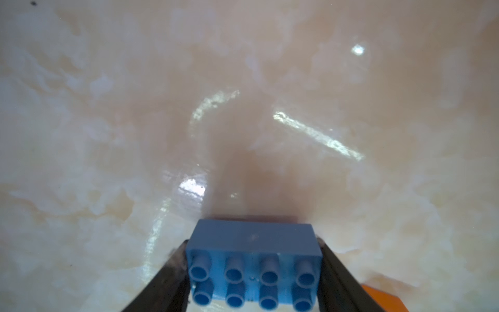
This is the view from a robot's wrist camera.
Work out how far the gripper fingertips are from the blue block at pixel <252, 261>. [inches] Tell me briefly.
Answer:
It's 0.6 inches.
